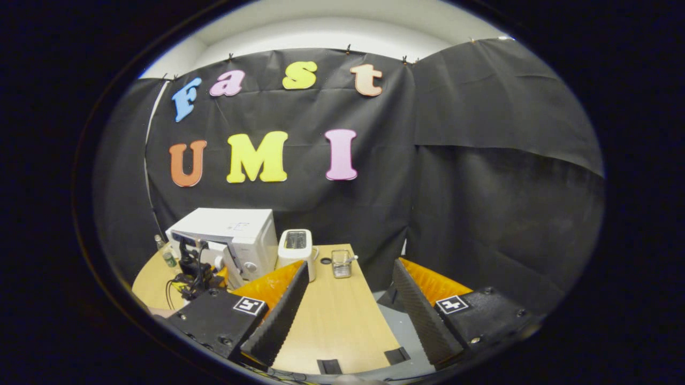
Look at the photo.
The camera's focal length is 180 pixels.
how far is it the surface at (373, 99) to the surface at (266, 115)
Approx. 63 centimeters.
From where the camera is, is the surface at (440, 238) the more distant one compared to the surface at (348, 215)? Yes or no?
No.
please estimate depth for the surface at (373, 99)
Approx. 84 centimeters.
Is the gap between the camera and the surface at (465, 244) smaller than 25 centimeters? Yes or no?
No.
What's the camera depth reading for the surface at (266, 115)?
Approx. 78 centimeters.
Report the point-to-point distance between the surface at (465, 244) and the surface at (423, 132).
Approx. 71 centimeters.
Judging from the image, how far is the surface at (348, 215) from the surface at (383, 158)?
Approx. 43 centimeters.
